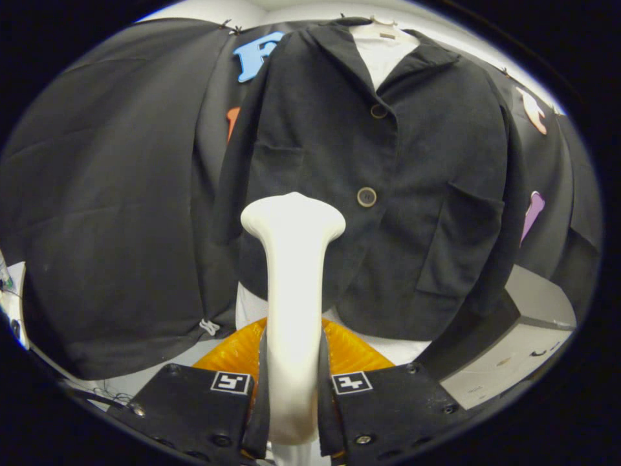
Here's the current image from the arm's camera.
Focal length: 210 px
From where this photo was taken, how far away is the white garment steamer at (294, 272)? 12.6 centimeters or so.
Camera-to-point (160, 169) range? It's about 53.1 centimeters away.
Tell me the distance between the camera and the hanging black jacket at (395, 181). It's 20.8 centimeters away.
